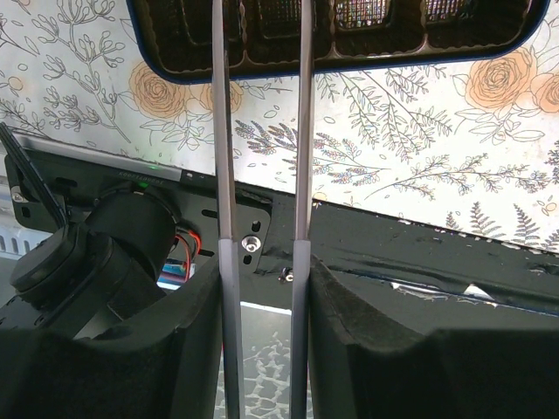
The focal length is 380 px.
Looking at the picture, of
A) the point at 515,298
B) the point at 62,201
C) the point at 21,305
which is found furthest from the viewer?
the point at 515,298

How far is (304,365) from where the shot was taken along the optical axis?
112mm

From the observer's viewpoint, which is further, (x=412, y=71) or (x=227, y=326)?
(x=412, y=71)

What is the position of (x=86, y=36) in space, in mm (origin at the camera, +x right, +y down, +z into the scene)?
(-119, -106, 227)

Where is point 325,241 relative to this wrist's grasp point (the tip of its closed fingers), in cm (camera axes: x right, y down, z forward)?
(4.2, 0.6, 15.8)

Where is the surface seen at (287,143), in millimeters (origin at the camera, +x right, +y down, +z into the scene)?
(6, -46, 262)

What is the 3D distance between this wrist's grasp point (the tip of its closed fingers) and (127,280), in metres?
0.084

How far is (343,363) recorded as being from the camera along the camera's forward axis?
0.063 m

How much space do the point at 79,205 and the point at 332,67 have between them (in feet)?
0.722

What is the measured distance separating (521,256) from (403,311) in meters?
0.107

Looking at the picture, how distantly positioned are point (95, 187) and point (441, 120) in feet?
0.822

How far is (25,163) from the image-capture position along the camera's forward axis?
26.6 centimetres

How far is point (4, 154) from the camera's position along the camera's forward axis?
0.895 ft

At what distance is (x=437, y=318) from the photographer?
35.0cm

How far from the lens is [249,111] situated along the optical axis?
0.819 ft

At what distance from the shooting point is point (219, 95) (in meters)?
0.124

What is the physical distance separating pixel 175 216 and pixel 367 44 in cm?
17.9

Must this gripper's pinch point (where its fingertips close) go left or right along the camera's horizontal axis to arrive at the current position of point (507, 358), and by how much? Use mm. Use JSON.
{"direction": "right", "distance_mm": 25}

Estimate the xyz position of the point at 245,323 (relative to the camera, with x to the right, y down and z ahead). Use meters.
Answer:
(-0.033, 0.111, 0.363)

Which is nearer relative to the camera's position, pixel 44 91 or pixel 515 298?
pixel 44 91

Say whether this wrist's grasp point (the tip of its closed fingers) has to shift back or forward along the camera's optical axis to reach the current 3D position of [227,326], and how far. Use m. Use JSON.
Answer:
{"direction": "back", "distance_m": 0.031}

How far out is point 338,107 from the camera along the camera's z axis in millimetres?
247

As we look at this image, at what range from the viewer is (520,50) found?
0.736 feet

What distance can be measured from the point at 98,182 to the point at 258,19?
16.4cm

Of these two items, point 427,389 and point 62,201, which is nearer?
point 427,389

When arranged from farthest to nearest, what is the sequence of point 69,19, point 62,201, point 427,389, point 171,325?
point 62,201 → point 69,19 → point 171,325 → point 427,389

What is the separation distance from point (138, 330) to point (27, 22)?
238 mm
